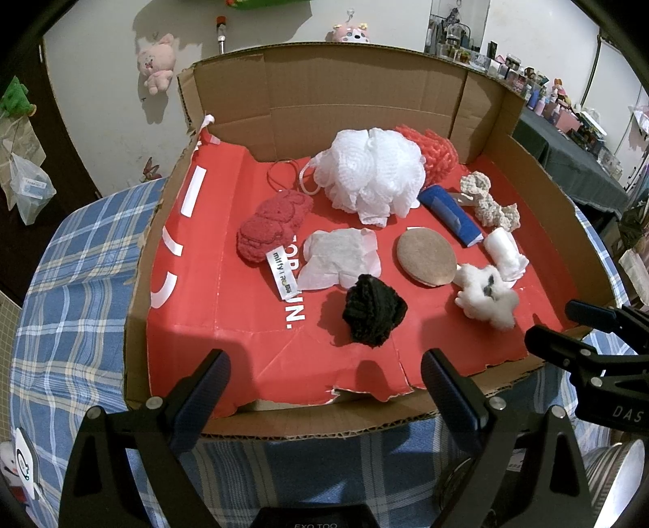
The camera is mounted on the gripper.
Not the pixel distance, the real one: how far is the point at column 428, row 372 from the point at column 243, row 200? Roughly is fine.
Approximately 20 cm.
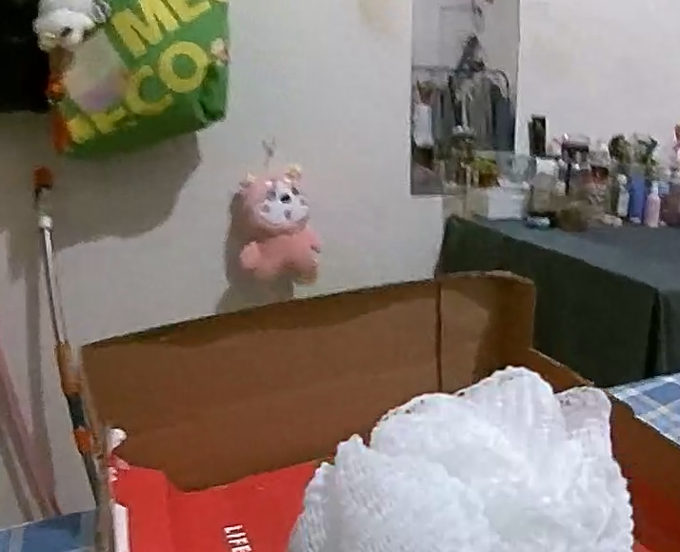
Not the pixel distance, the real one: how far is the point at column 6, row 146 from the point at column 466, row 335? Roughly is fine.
Approximately 102 cm.
